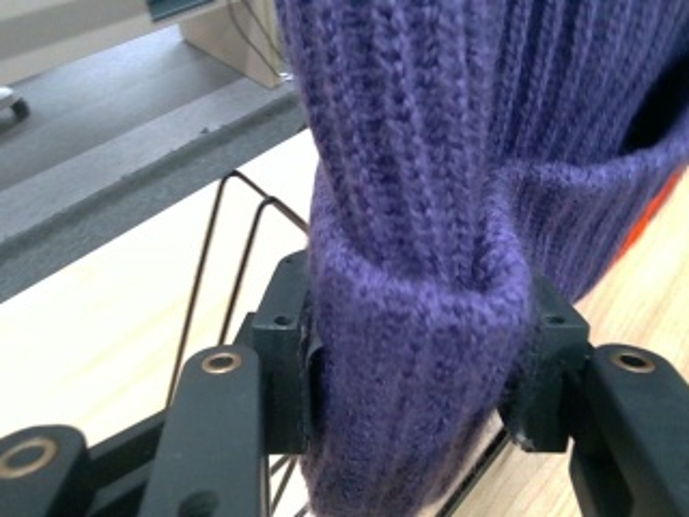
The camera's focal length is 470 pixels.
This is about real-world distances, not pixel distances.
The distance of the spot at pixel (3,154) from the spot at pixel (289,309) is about 172.1 centimeters.
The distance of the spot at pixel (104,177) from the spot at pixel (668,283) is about 138.8 centimeters.
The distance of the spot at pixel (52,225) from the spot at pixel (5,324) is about 102.5 centimeters.
